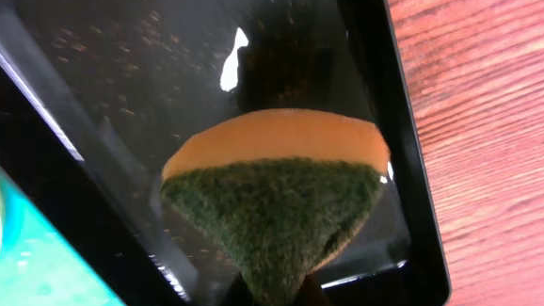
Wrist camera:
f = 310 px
Looking at point (50, 272) and point (27, 114), the one further back is point (50, 272).
Between point (422, 298) and point (446, 82), the nearer to the camera turns out to be point (446, 82).
distance from point (376, 217) to point (150, 14) is roughly 6.9 in
